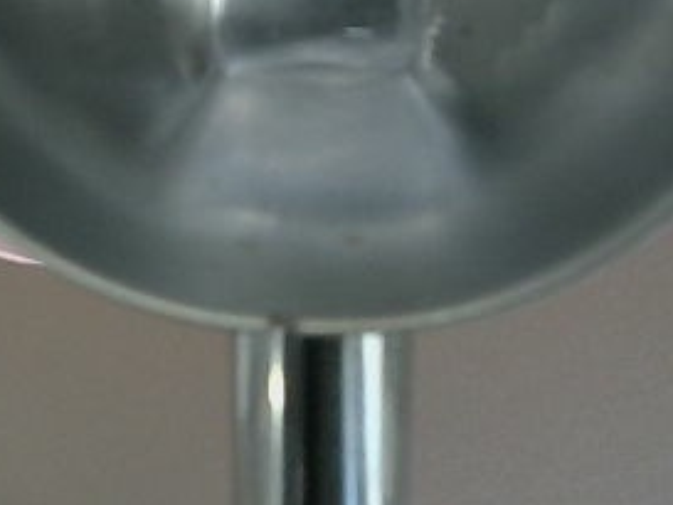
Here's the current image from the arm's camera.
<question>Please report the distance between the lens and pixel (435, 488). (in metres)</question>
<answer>0.305 metres</answer>
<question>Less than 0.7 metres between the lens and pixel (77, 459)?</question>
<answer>yep</answer>
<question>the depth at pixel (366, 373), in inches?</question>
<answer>4.0 inches</answer>
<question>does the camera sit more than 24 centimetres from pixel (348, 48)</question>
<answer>nope</answer>
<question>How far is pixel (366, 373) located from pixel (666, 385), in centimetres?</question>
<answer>21.6 centimetres</answer>
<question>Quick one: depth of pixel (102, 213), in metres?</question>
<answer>0.097 metres</answer>
